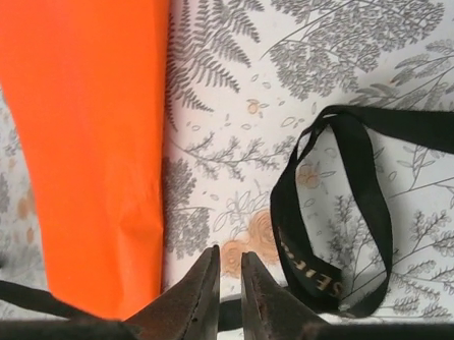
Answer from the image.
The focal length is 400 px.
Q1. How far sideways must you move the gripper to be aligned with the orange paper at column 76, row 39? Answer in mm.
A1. It comes to 137 mm left.

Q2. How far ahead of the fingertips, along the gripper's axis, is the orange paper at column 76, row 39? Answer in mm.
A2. The orange paper at column 76, row 39: 252 mm.

